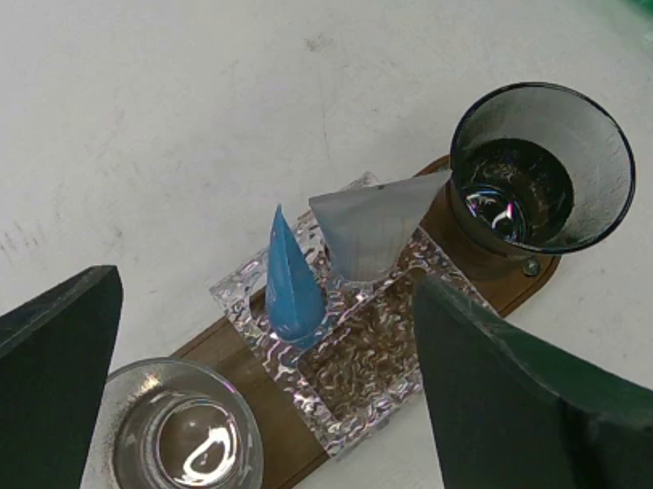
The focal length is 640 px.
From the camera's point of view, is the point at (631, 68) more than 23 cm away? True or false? True
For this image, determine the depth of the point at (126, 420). The camera is 30.0 cm from the point at (126, 420).
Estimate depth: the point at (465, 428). The point at (465, 428) sits about 10.8 cm away.
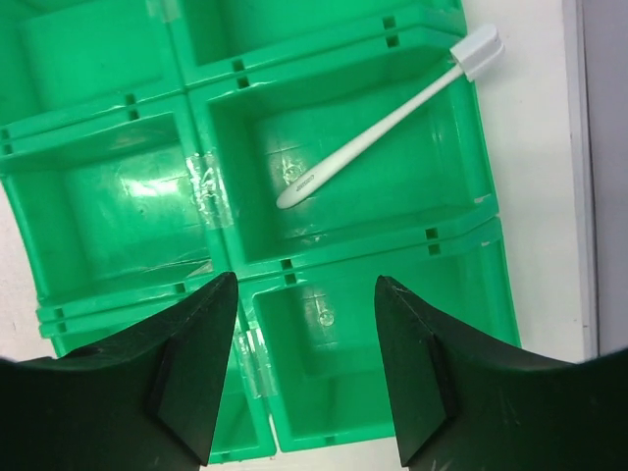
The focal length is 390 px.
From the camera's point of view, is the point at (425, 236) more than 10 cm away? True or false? True
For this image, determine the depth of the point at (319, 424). The camera is 26.1 cm from the point at (319, 424).
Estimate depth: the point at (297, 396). The point at (297, 396) sits about 28.2 cm away.
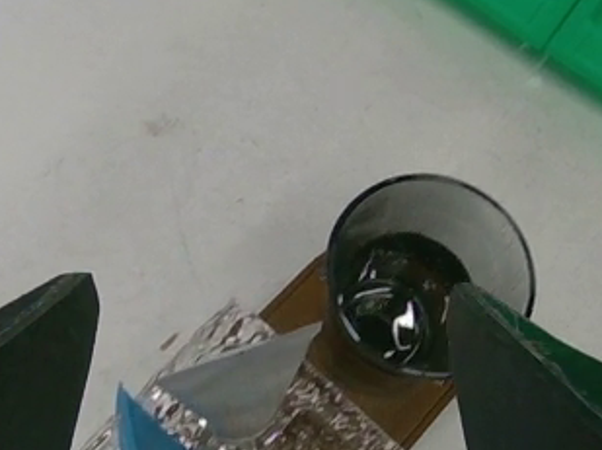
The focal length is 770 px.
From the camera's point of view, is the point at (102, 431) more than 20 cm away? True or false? True
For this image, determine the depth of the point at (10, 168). The camera is 43.6 cm from the point at (10, 168).
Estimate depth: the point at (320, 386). The point at (320, 386) sits about 30.5 cm away.
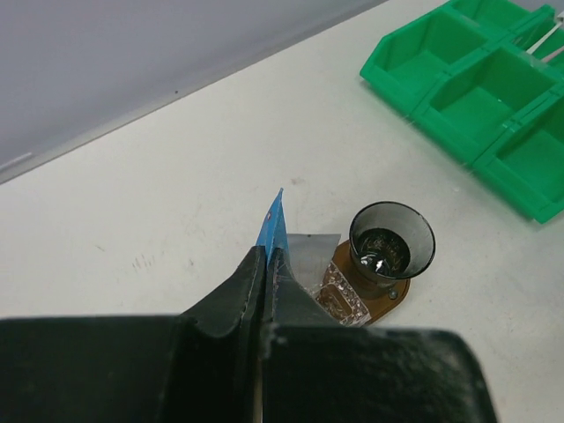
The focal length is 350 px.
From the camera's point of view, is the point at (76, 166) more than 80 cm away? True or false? False
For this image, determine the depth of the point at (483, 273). The camera is 45.4 cm from the point at (483, 273).
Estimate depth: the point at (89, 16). The point at (89, 16) sits about 46.9 cm away.
